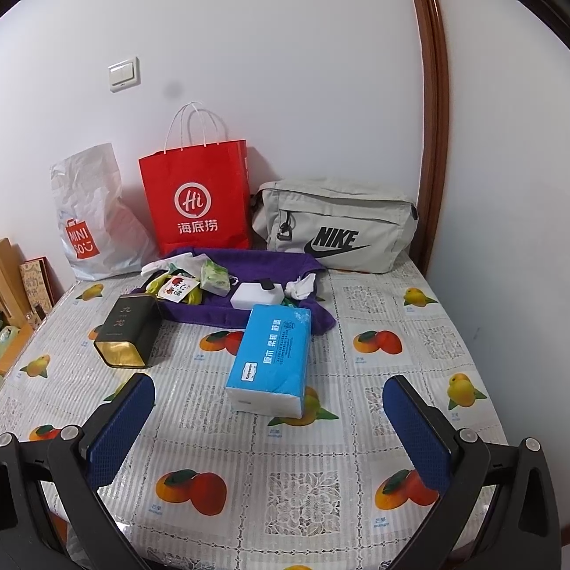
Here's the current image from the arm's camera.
1. From the point of view of a person staring straight into this camera, is the dark tin @ (128, 336) toward their right or left?
Right.
2. If this photo were flipped left-to-right, on which side would the red paper bag @ (198, 197) appear, right or left?
Right.
3. Set down on a tray, which would leave less free space on it, the white Miniso bag @ (93, 219) or the dark tin @ (128, 336)?
The white Miniso bag.
4. If air were blown at the dark tin @ (128, 336) from the outside inward toward the photo's middle, which way would the dark tin @ (128, 336) be pushed, left or right?
Right.
5. Sorting detections by x descending, would the white Miniso bag @ (93, 219) come after or before an object sitting exactly at the image centre?
After.
6. Would swinging the camera left bring the red paper bag @ (198, 197) closer to the middle of the image?
Yes.
